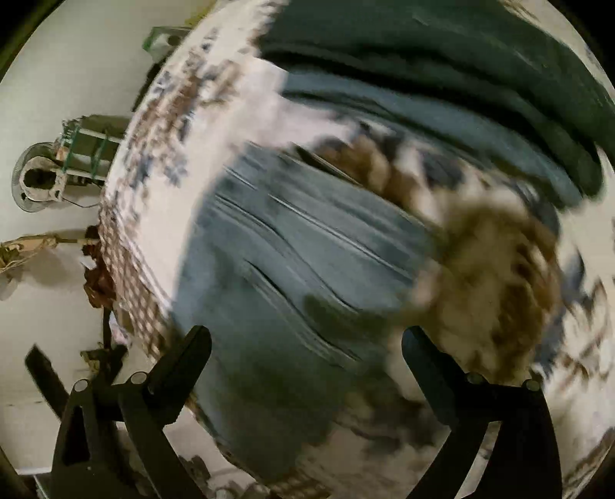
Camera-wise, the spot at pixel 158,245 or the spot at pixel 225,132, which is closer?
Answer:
The spot at pixel 225,132
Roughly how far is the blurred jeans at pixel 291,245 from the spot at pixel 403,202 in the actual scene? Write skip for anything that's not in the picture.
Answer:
0.120 metres
